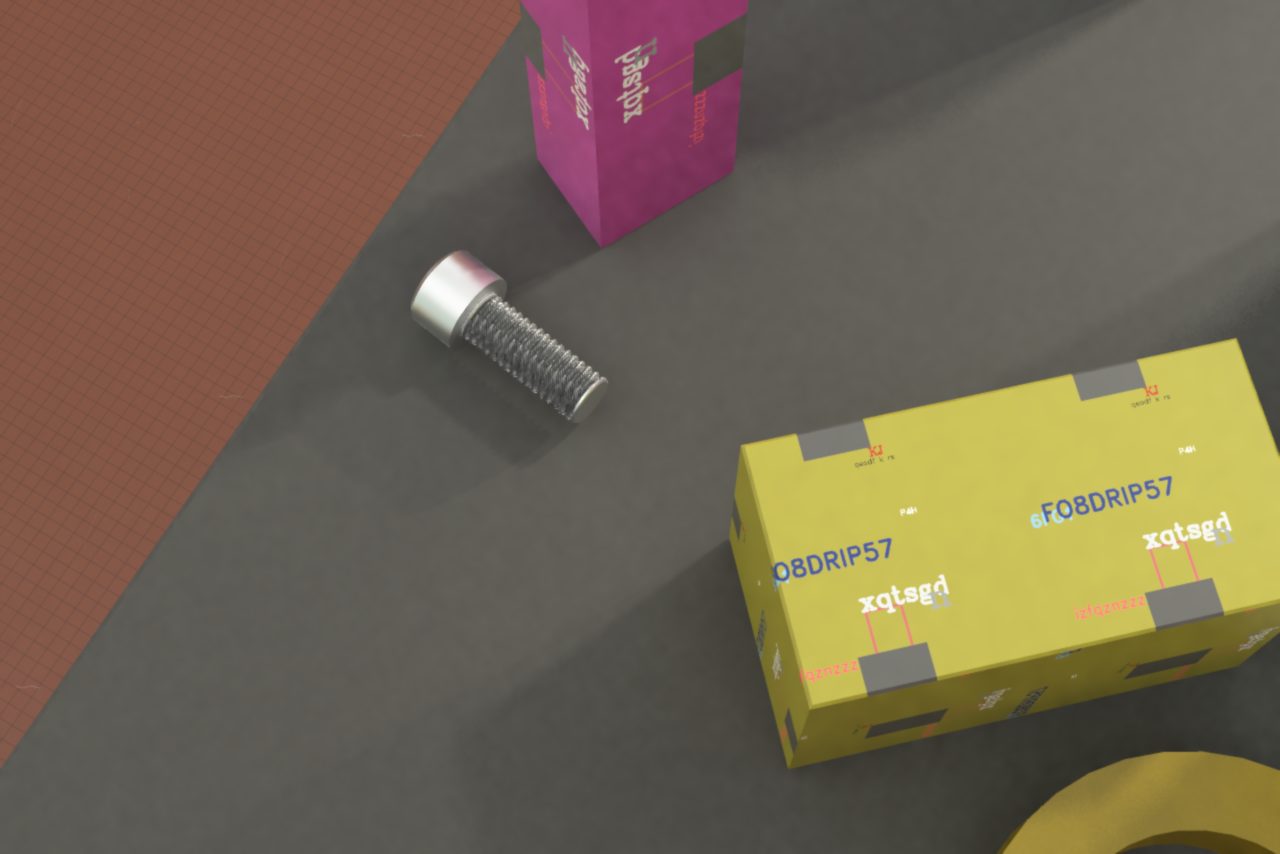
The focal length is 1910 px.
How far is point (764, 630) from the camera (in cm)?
49.6
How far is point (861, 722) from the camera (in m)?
0.470
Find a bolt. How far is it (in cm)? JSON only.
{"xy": [502, 333], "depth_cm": 53.5}
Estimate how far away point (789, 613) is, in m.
0.447
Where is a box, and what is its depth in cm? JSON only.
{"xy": [1010, 551], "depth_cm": 45.2}
